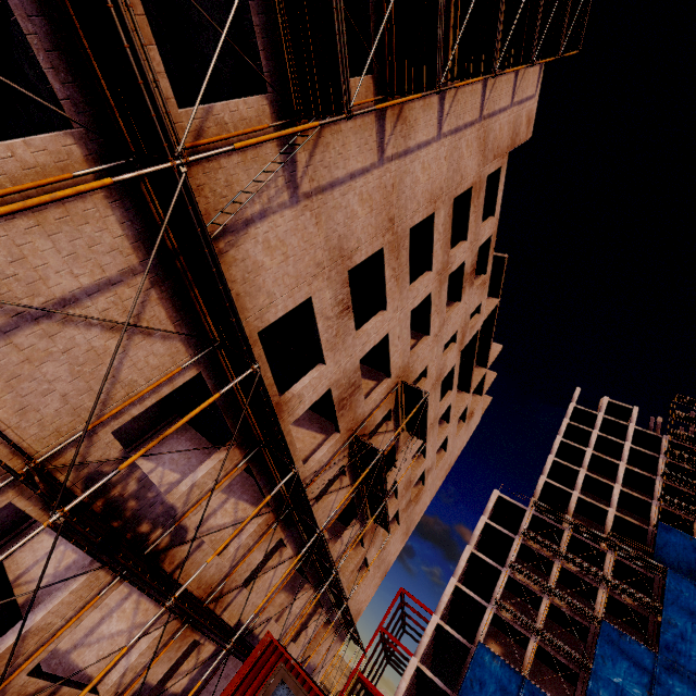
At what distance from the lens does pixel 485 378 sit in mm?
35469

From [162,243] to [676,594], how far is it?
49153mm

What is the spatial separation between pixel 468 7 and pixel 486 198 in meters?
11.6

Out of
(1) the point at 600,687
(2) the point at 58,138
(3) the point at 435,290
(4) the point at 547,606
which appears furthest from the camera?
(4) the point at 547,606

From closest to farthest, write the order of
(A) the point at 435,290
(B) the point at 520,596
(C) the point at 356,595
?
(A) the point at 435,290 < (C) the point at 356,595 < (B) the point at 520,596

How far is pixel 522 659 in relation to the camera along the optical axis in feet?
113

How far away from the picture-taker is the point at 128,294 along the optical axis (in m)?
6.71

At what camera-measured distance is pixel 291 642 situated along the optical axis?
1811 centimetres

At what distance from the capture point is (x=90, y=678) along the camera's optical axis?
996 centimetres

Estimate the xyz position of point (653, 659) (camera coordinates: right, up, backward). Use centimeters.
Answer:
(2549, -2603, -2908)

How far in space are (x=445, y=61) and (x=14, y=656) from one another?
19.9 m

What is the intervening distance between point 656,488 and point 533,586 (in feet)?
72.3

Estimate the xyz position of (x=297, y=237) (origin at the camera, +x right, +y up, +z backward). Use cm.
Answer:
(-139, 304, -959)

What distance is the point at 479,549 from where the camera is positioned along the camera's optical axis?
45969 millimetres

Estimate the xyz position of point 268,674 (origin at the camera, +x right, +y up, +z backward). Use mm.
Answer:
(-2444, -9992, -10641)

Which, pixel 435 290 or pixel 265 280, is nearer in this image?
pixel 265 280

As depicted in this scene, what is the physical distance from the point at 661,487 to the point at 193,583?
6013cm

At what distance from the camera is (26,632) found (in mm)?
7246

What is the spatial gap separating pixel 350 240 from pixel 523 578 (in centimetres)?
4538

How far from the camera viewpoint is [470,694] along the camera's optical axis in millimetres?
28766

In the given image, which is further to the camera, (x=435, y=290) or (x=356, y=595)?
(x=356, y=595)

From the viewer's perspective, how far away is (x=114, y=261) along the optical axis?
250 inches
